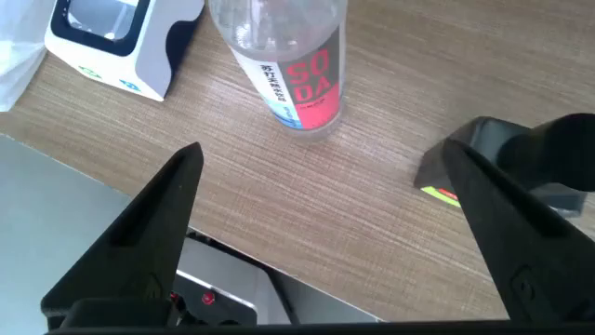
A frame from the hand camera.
[request] What's the z-distance of pixel 290,80 from the camera?
[reply] Estimated at 13.9 cm.
[request] How far back from the lens is pixel 366,28?
[reply] About 28.5 cm.
[request] What's the distance from my viewpoint to pixel 19,199?
[reply] That's 115.8 cm.
[request] If I'm looking through this camera, how far away is pixel 15,185?
[reply] That's 117.0 cm.
